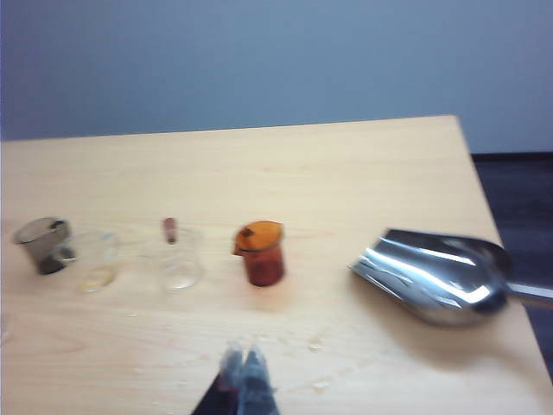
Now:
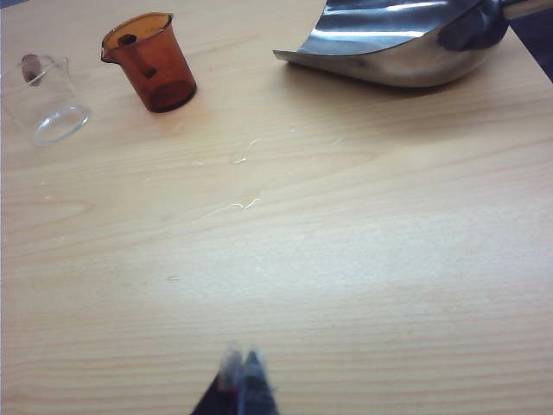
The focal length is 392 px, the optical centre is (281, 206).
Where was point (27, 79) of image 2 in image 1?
[168, 241]
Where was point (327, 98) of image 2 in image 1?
[379, 311]
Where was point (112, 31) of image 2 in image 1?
[239, 230]
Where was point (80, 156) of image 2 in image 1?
[198, 309]
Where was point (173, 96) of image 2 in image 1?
[269, 278]
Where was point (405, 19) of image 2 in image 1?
[439, 266]
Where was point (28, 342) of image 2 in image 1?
out of view
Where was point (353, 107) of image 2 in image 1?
[397, 325]
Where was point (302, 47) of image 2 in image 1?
[364, 259]
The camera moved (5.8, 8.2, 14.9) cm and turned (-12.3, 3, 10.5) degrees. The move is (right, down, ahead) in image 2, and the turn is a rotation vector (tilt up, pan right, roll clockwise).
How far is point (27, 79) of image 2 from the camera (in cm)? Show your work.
Match in image 1: (168, 241)
Lens distortion: small
Corrected for the turn = (168, 241) rotated by (12.3, -3, -10.5) degrees = (146, 179)
Disparity in x = 146 - 27 = 119 px
Pixels from centre = 146 - 281 = -135 px
Depth = (focal length * move right - pixels from centre * move ahead) / disparity = (392 * 5.8 - (-135) * 14.9) / 119 = (2273.6 - (-2011.5)) / 119 = 4285.1 / 119 = 36.0 cm
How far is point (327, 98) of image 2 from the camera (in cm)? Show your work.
Match in image 1: (379, 311)
Lens distortion: small
Corrected for the turn = (379, 311) rotated by (12.3, -3, -10.5) degrees = (364, 207)
Disparity in y = 207 - 98 = 109 px
Pixels from centre = 207 - 206 = 1 px
Depth = (focal length * move down - pixels from centre * move ahead) / disparity = (392 * 8.2 - 1 * 14.9) / 109 = (3214.4 - 14.9) / 109 = 3199.5 / 109 = 29.4 cm
